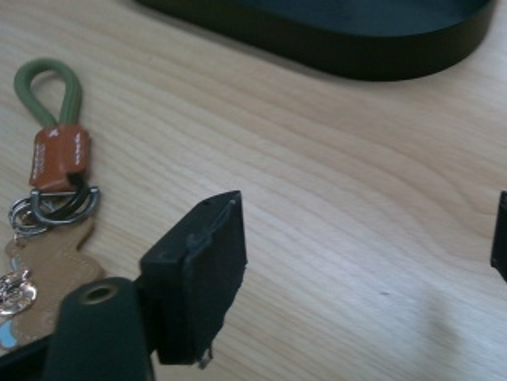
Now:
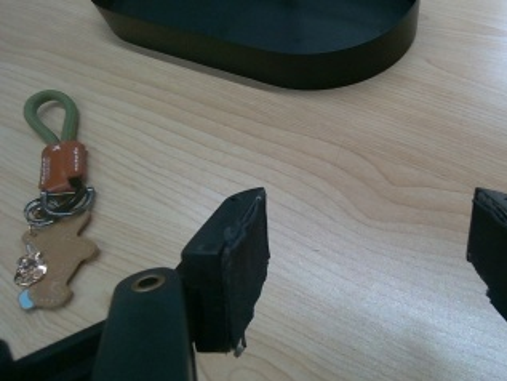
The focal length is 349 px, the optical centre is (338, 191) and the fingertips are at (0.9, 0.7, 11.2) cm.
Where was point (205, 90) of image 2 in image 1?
[237, 71]
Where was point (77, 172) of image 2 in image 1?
[79, 166]
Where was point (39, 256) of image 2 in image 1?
[26, 276]
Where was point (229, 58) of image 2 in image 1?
[269, 34]
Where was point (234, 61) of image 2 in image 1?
[275, 39]
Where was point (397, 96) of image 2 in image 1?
[474, 97]
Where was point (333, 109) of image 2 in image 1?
[396, 107]
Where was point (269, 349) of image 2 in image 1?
out of view
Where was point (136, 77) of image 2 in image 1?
[153, 49]
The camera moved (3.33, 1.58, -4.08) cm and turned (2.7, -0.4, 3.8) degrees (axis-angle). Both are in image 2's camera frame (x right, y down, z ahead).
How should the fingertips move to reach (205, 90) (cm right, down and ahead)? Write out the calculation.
Same point in image 1: (237, 71)
Lens distortion: small
Without the rotation = (237, 71) rotated by (-2.7, 0.4, -3.8) degrees = (234, 96)
Disparity in x = 234 − 205 = 29 px
Pixels from centre = 234 − 338 = -104 px
Depth = (focal length × move right − pixels from centre × move ahead) ÷ disparity = (349 × 3.33 − (-104) × (-4.08)) ÷ 29 = (1162.17 − 424.32) ÷ 29 = 737.85 ÷ 29 = 25.4 cm
Right of the camera = (x − centre x) × depth ÷ focal length = (205 − 338) × 25.4 ÷ 349 = -9.7 cm
Down from the camera = (y − centre y) × depth ÷ focal length = (90 − 191) × 25.4 ÷ 349 = -7.4 cm
From the fingertips = (right, down, depth) − fingertips = (-9.7, -7.4, 25.4) − (0.9, 0.7, 11.2) = (-10.6, -8.1, 14.2) cm
Between the fingers? no
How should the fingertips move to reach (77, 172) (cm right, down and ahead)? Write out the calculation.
Same point in image 1: (79, 166)
Lens distortion: small
Without the rotation = (79, 166) rotated by (-2.7, 0.4, -3.8) degrees = (83, 200)
Disparity in y = 200 − 172 = 28 px
Pixels from centre = 200 − 191 = 9 px
Depth = (focal length × move down − pixels from centre × move ahead) ÷ disparity = (349 × 1.58 − 9 × (-4.08)) ÷ 28 = (551.42 − (-36.72)) ÷ 28 = 588.14 ÷ 28 = 21.0 cm
Right of the camera ≈ -15.9 cm
Down from the camera ≈ -1.2 cm
From the fingertips = (right, down, depth) − fingertips = (-15.9, -1.2, 21.0) − (0.9, 0.7, 11.2) = (-16.8, -1.9, 9.8) cm
Between the fingers? no
